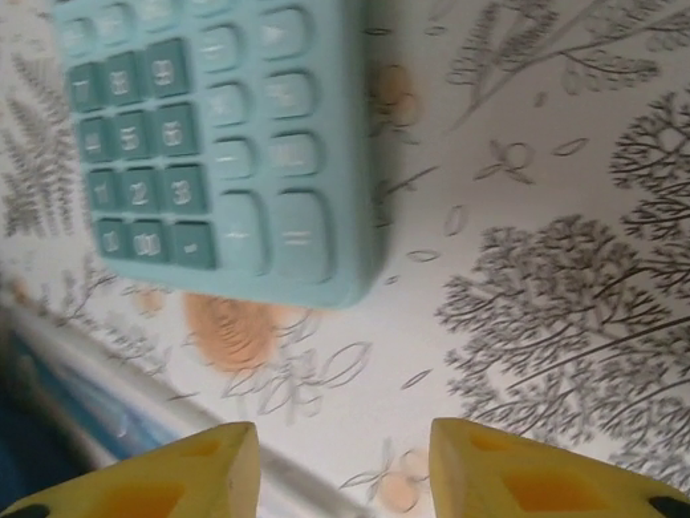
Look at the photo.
Depth to the spot at (561, 21), please. (in centimeters) ~10.5 cm
What depth does the camera see the spot at (427, 423) at? (in centimeters) ~13.4 cm
How much is the distance from the spot at (561, 21) to the spot at (619, 379)? (in centimeters) ~7.4 cm
